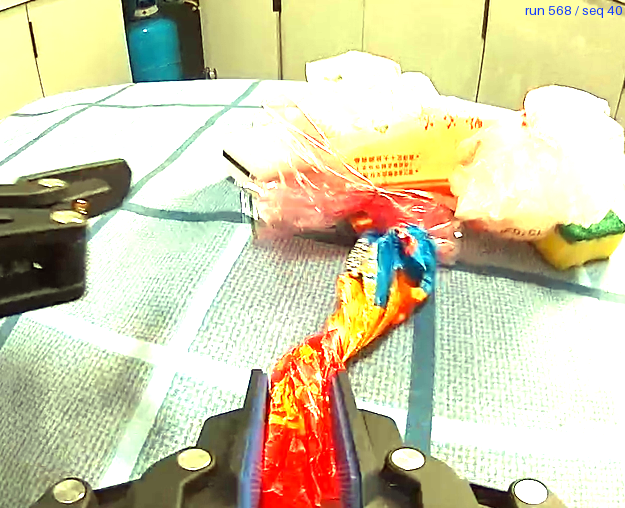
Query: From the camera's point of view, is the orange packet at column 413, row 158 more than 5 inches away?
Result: yep
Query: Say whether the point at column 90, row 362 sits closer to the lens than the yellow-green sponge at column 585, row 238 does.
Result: yep
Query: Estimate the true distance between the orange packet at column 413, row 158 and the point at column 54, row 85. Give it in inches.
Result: 61.2 inches
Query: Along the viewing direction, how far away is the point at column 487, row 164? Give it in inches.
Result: 7.6 inches
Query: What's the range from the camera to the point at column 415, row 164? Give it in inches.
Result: 8.9 inches
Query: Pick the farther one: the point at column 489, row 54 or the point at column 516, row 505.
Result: the point at column 489, row 54
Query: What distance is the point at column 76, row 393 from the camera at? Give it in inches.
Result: 5.8 inches
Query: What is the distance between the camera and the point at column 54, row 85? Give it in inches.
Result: 48.4 inches
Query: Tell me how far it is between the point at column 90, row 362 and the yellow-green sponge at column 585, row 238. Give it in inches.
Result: 10.6 inches
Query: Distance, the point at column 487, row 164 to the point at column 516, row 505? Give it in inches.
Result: 6.7 inches
